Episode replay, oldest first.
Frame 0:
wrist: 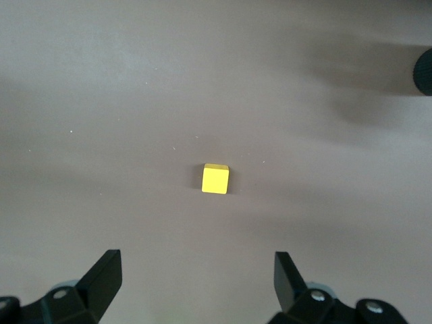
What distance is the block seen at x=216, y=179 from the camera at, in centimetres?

52

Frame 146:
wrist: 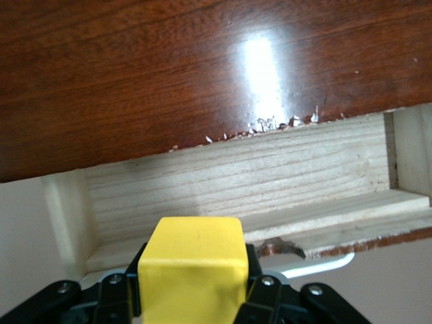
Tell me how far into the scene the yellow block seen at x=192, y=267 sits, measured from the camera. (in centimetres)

12

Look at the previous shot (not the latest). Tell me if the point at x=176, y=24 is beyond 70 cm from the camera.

No

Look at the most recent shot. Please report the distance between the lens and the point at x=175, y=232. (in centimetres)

14

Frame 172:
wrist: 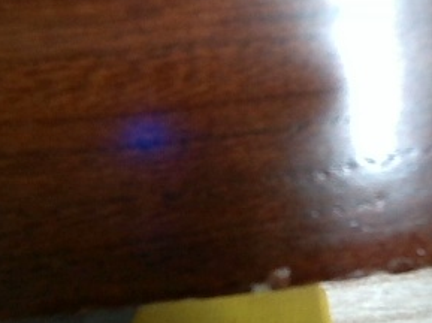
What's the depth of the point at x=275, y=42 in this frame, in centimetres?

8

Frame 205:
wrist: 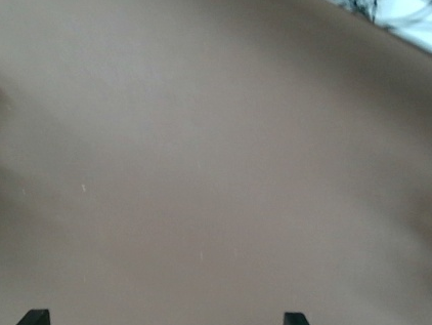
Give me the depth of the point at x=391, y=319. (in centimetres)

61

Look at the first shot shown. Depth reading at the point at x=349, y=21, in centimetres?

51

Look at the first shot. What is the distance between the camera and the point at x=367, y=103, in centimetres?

54

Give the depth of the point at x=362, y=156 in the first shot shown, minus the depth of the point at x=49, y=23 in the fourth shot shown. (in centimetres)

-10

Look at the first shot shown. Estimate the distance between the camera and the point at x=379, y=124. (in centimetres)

54

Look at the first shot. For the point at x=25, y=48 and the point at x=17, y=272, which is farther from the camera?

point at x=17, y=272

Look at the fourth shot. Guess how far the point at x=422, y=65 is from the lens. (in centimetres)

63

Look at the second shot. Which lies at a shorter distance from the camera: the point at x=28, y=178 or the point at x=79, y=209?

point at x=28, y=178

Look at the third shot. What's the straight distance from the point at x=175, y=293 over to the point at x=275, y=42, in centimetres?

4

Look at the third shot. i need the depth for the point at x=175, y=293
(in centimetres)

9

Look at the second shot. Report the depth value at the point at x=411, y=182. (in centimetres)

25

